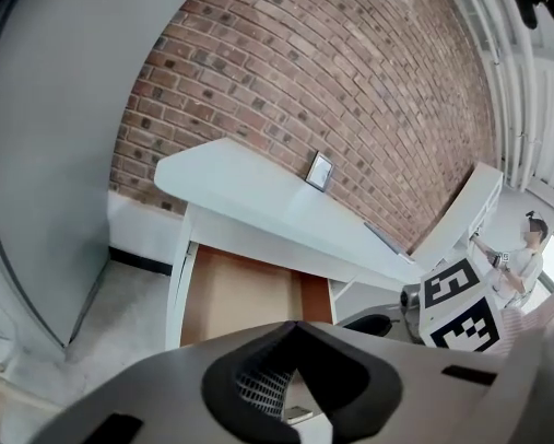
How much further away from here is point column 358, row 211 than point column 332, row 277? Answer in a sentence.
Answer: My estimate is 0.646 m.
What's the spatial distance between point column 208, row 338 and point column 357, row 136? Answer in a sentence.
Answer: That's roughly 0.930 m.
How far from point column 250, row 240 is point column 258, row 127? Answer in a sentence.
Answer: I'd say 0.572 m.
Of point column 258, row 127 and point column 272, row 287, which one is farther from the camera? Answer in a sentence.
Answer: It's point column 258, row 127.
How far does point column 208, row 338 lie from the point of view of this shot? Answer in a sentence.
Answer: Its depth is about 0.249 m.
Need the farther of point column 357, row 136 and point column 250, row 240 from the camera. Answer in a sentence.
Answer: Point column 357, row 136 is further away.
